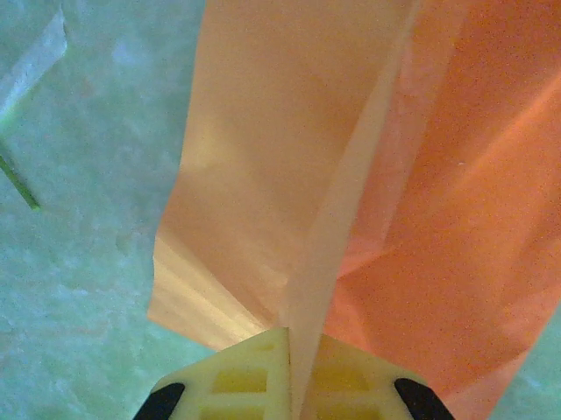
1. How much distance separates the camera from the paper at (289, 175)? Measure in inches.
about 9.8 in
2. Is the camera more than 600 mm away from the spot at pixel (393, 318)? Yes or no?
no
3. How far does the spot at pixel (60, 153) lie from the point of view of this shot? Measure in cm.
about 29.0 cm
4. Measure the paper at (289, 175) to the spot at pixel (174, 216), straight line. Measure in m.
about 0.103 m
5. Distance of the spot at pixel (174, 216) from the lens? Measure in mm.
about 280 mm
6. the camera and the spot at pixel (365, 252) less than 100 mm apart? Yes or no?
no
